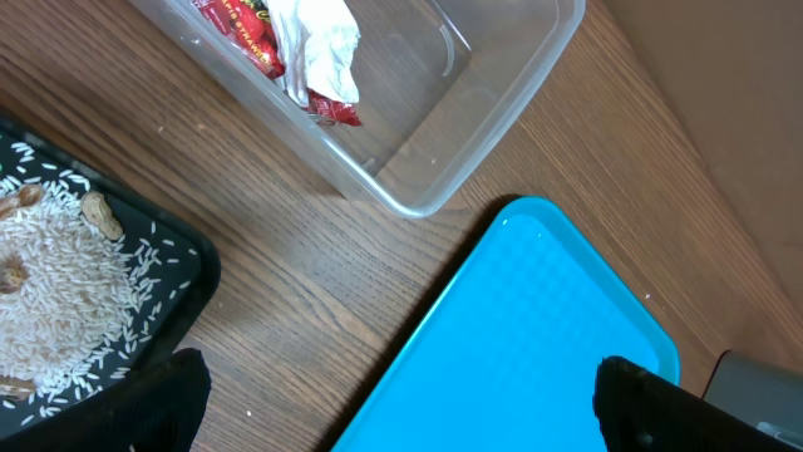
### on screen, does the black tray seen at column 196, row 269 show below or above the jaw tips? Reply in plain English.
The black tray seen at column 196, row 269 appears above the jaw tips in the shot.

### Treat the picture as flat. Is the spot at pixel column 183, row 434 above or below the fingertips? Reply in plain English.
In the picture, the spot at pixel column 183, row 434 is below the fingertips.

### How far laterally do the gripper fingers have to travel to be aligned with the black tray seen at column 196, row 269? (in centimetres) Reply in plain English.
To line the gripper up with the black tray seen at column 196, row 269, it needs to move 12 cm left.

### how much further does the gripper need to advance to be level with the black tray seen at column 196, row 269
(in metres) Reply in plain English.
For the fingertips to be even with the black tray seen at column 196, row 269, the arm must advance 0.13 m.

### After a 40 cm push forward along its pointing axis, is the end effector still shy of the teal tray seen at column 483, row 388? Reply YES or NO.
NO

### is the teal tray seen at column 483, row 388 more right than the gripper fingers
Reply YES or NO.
YES

